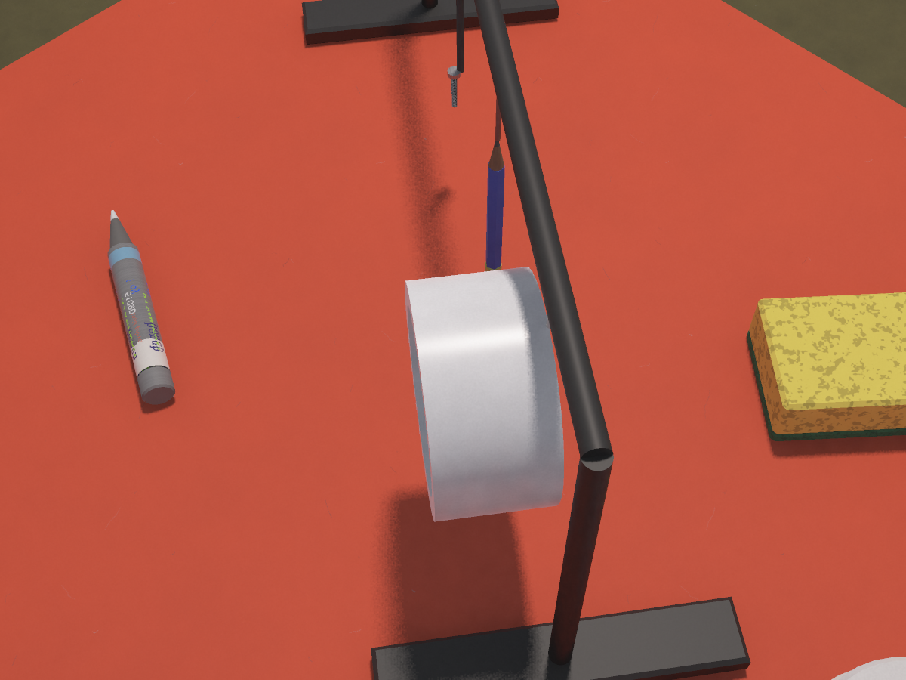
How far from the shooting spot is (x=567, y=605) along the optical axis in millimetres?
448

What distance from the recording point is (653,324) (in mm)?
616

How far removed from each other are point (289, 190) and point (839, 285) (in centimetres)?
30.7

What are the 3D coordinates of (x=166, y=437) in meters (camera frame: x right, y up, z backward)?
(-0.141, -0.048, -0.581)

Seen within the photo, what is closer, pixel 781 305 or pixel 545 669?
pixel 545 669

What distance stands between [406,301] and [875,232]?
31.1cm

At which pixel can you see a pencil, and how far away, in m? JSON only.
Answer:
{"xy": [494, 209], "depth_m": 0.532}

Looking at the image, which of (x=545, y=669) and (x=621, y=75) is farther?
(x=621, y=75)

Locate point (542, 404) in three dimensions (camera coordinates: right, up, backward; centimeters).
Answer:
(3.2, -2.3, -41.8)

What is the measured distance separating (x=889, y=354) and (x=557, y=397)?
22.7cm

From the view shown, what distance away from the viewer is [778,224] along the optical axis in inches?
25.74

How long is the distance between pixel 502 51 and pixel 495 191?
0.261 ft

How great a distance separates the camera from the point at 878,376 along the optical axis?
0.558 m

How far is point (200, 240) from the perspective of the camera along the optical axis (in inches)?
25.63

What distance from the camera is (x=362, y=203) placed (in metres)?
0.665

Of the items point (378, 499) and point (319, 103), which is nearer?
point (378, 499)

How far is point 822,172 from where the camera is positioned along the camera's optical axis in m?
0.675

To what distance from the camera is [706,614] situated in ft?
1.686
